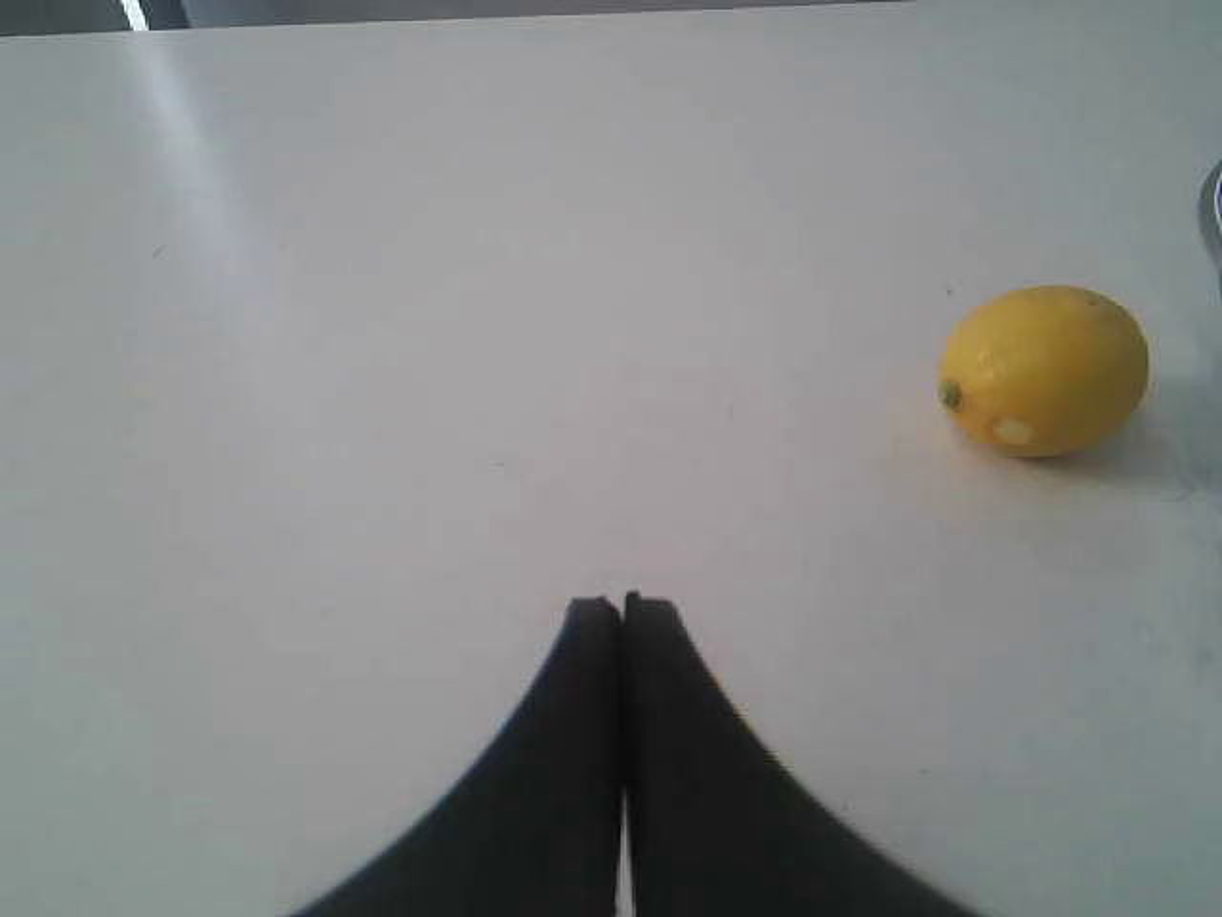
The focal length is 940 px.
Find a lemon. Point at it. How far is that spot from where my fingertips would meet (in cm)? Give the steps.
Where the fingertips would meet: at (621, 666), depth ≈ 12.0 cm
Lemon: at (1045, 369), depth ≈ 28.6 cm
Forward = object depth − fingertip depth = 28.6 − 12.0 = 16.6 cm
Right of the fingertips ≈ 13.1 cm
Down from the fingertips ≈ -4.6 cm
Distance = √(forward² + right² + down²) = √(16.6² + 13.1² + (-4.6)²) = 21.6 cm
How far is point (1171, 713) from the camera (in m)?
0.251
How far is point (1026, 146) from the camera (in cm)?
49.0
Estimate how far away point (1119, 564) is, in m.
0.288
